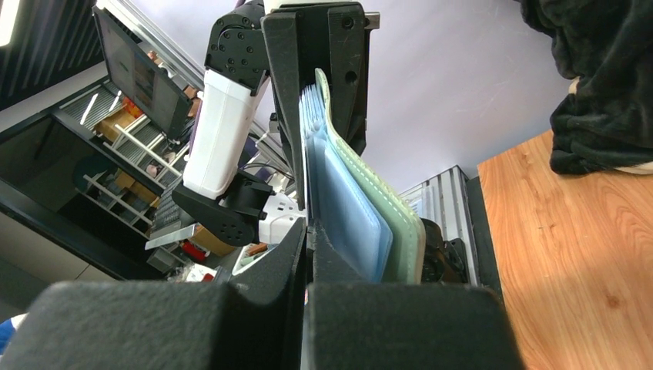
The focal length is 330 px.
**Need depth of the point at column 36, row 216 from the camera.
A: 3247.1 centimetres
B: 1514.2 centimetres
C: 329.3 centimetres
D: 706.2 centimetres**
C

**Which of the point at column 406, row 114 and the point at column 137, row 185 is the camera farther from?
A: the point at column 406, row 114
B: the point at column 137, row 185**
B

**distance camera the point at column 35, row 25
A: 848.1 centimetres
B: 1442.7 centimetres
C: 498.6 centimetres
D: 293.1 centimetres**
D

**Is it more than 200 centimetres from the camera to the point at column 400, row 111?
A: No
B: Yes**
A

**i need the depth for the point at column 625, row 20
A: 17.3 centimetres
B: 35.3 centimetres**
B

**What is the depth value of the point at column 219, row 134?
A: 20.2 centimetres
B: 37.5 centimetres**
B

**How far apart are the point at column 625, row 20 and the point at column 36, row 216 in real space, point to point?
A: 646.9 centimetres
B: 437.8 centimetres**
B

**Kindly provide the distance between the point at column 35, row 25 and the point at column 137, row 185.
A: 128.5 centimetres
B: 196.7 centimetres**
B

